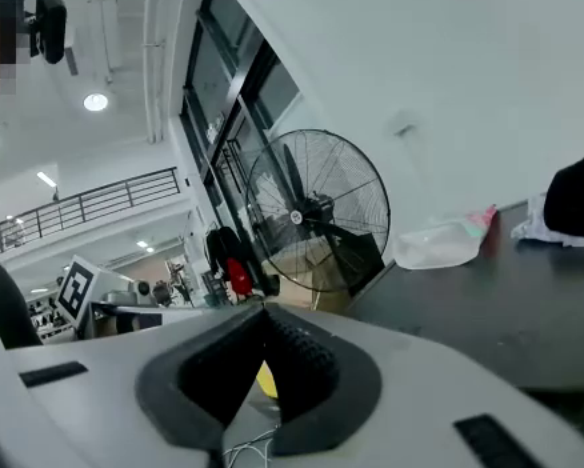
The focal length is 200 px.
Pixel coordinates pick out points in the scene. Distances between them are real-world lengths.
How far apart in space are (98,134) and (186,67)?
3233 millimetres

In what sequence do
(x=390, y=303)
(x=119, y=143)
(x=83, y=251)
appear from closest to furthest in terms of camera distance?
(x=390, y=303) → (x=83, y=251) → (x=119, y=143)

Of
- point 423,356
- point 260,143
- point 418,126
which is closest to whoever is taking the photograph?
point 423,356

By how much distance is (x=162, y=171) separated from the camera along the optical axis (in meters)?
4.551

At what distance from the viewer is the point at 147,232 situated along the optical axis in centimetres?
463.9

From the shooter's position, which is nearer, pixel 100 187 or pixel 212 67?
pixel 212 67

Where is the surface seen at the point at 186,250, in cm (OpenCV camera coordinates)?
(-282.0, 48.4, 496.3)

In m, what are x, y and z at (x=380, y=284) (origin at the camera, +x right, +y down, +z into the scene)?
(0.195, 0.113, 0.434)

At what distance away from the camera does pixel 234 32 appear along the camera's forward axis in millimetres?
1831

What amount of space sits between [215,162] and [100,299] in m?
3.666

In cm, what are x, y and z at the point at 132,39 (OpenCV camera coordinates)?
(-288.6, -358.9, 198.6)

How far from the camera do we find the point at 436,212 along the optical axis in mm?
790

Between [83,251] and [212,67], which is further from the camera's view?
[83,251]

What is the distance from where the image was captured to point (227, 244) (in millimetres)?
3267

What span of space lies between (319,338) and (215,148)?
11.185 ft

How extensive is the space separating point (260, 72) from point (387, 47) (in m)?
1.576

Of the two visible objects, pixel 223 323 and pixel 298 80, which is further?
pixel 298 80

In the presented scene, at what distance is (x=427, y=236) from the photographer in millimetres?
373

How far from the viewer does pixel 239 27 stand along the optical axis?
1.715 meters

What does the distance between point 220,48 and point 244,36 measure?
1.455 feet

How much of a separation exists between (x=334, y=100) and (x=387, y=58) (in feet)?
1.143

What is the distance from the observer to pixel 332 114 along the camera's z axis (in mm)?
969

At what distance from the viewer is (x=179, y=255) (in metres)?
5.104
